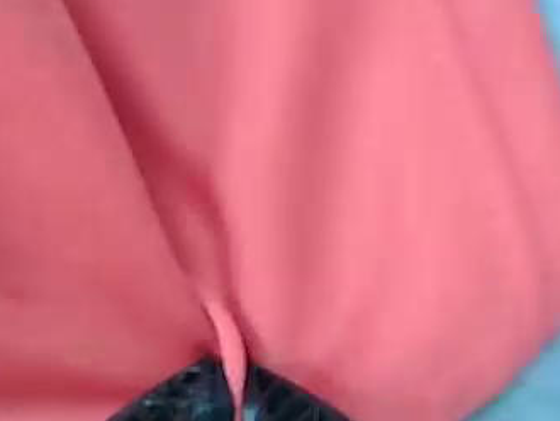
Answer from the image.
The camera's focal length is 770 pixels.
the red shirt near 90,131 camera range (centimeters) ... 11.9
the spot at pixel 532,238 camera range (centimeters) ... 11.9
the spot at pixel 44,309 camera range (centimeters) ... 12.3
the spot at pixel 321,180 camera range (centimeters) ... 12.0
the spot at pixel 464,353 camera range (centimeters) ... 11.9
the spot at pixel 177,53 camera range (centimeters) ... 11.7
